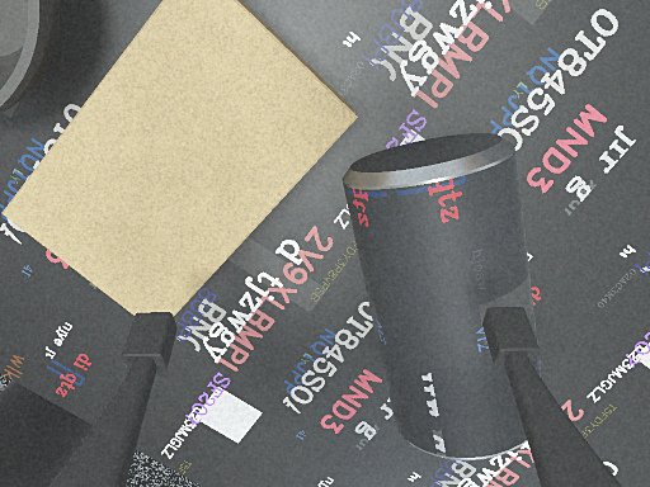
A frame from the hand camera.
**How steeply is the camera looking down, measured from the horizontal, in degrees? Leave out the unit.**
72

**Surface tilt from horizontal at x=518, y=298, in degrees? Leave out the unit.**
43

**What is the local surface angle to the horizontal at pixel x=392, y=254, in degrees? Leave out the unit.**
38

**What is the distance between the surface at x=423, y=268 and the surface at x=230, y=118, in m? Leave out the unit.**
0.084

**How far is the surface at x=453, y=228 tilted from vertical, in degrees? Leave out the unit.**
89

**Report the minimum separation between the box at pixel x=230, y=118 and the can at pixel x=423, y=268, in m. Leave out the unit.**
0.013

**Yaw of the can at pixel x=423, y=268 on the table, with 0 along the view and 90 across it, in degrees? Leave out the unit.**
15

